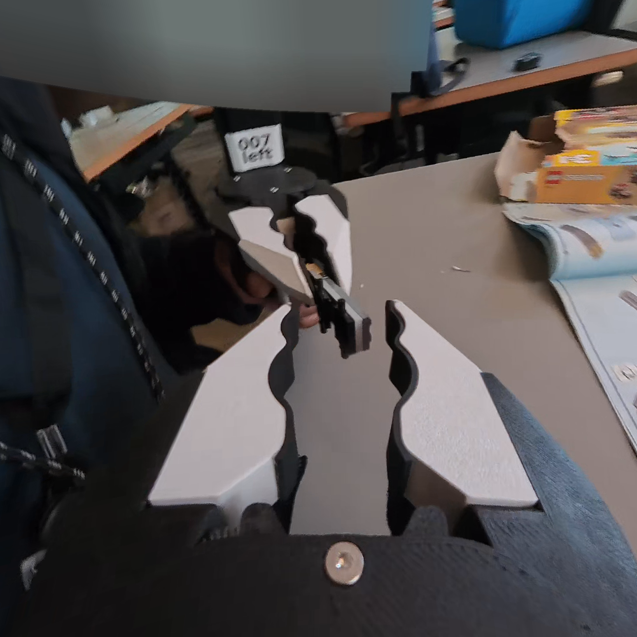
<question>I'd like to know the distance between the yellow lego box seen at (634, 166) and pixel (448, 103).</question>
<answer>69.7 centimeters</answer>
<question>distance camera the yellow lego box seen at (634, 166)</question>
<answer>33.6 centimeters</answer>
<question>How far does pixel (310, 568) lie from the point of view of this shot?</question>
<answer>4.8 centimeters</answer>
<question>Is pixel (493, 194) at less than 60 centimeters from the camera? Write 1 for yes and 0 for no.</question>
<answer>1</answer>
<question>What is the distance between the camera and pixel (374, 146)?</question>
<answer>113.3 centimeters</answer>
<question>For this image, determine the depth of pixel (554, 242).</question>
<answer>29.2 centimeters</answer>
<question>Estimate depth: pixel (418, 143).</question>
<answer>106.7 centimeters</answer>
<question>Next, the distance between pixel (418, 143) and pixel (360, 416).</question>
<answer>106.6 centimeters</answer>
